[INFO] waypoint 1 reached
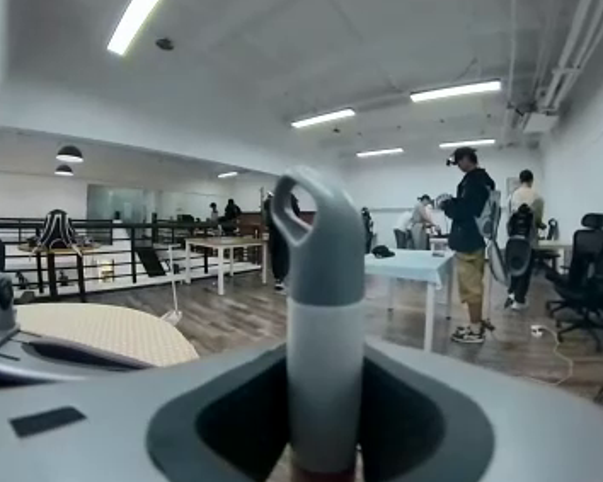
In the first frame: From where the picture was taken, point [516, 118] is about 3.37 m away.
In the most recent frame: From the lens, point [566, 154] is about 2.95 m away.
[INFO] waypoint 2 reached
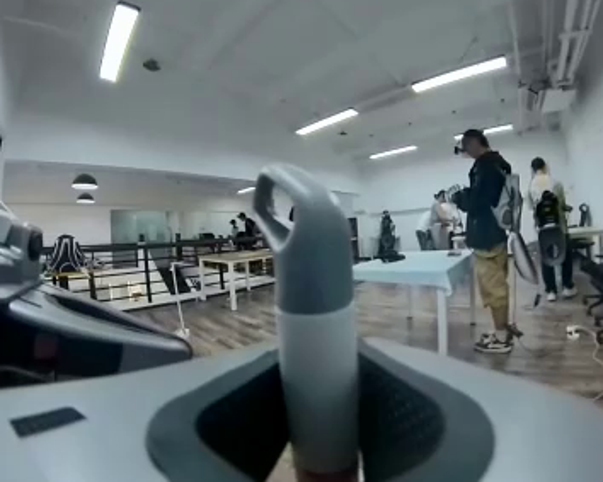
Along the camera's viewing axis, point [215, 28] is 2.60 m out.
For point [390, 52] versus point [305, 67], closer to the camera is point [390, 52].
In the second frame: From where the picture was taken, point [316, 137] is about 6.06 m away.
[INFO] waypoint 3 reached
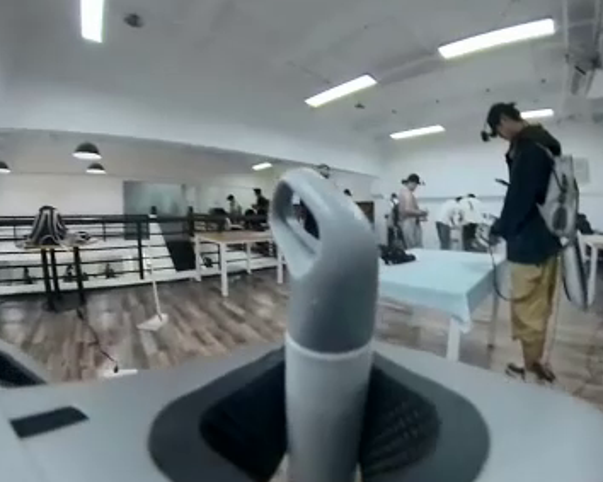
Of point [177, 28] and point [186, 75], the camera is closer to point [177, 28].
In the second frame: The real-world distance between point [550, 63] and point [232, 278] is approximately 5.31 m.
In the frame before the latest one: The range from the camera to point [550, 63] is 1.99 m.
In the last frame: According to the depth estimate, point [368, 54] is 3.29 m from the camera.
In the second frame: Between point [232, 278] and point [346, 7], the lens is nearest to point [346, 7].
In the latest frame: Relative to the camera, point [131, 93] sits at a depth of 2.98 m.
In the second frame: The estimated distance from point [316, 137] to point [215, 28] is 3.77 m.
